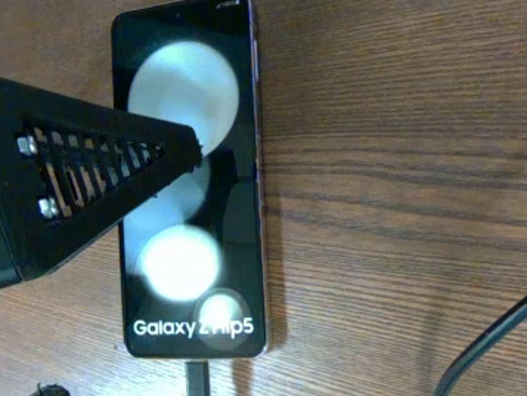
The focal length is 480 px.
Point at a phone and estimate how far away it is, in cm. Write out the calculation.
Location: (183, 42)
Edge pixels: (182, 2), (197, 358)
Size in the image = sqrt((197 - 182)^2 + (358 - 2)^2) = 356 px
Actual size ≈ 16.5 cm
Depth = focal length * actual size / size in the image = 480 * 16.5 / 356 = 22.2 cm
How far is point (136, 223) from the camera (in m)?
0.228
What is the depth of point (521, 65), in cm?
16.0
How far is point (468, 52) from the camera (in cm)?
17.0
